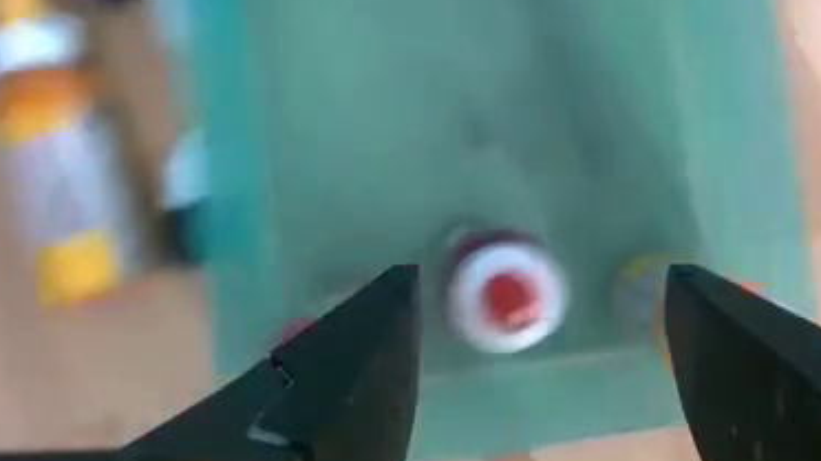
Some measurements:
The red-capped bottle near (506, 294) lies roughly 74 mm from the fingertips.
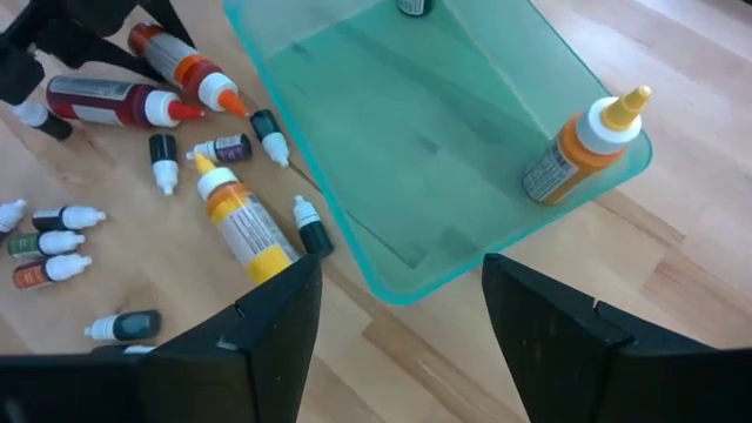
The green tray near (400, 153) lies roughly 201 mm from the fingertips.
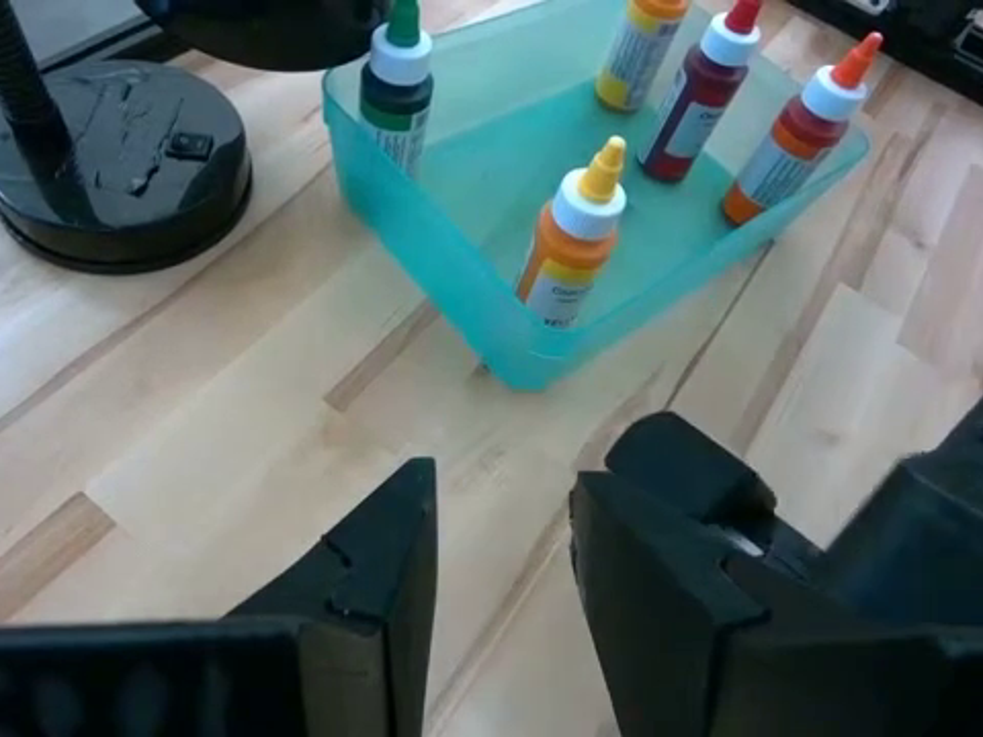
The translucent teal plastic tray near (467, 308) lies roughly 209 mm from the fingertips.
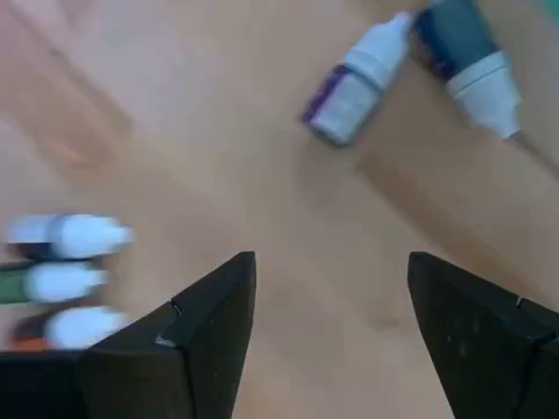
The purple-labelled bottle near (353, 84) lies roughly 60 mm from the fingertips.
